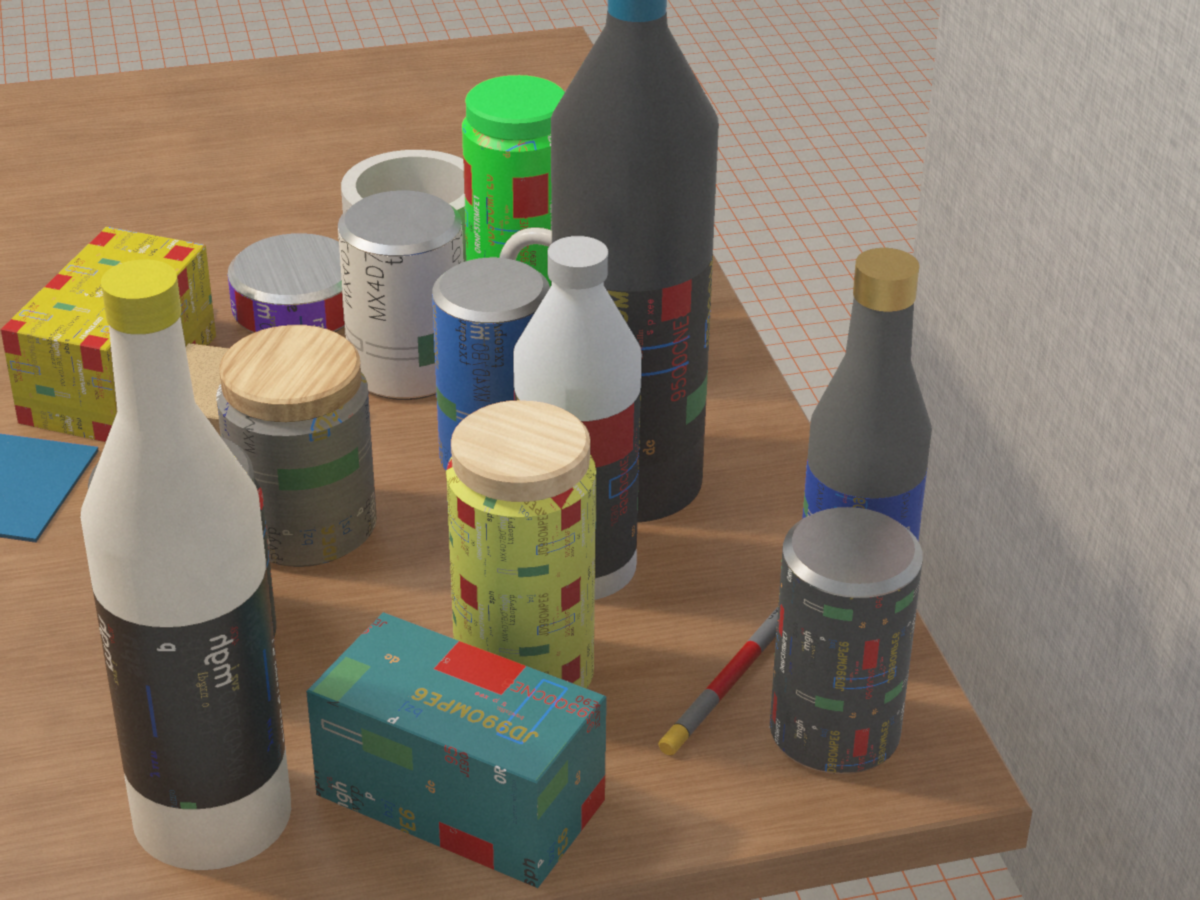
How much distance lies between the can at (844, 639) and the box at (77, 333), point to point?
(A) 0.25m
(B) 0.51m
B
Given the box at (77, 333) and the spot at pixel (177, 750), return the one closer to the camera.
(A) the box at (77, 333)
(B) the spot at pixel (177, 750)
B
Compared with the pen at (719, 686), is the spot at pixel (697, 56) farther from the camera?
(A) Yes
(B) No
A
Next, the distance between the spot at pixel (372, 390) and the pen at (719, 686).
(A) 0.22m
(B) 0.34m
B
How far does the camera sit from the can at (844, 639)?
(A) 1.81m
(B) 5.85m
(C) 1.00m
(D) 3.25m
C
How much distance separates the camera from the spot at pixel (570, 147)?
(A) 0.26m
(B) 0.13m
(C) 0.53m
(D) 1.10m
D
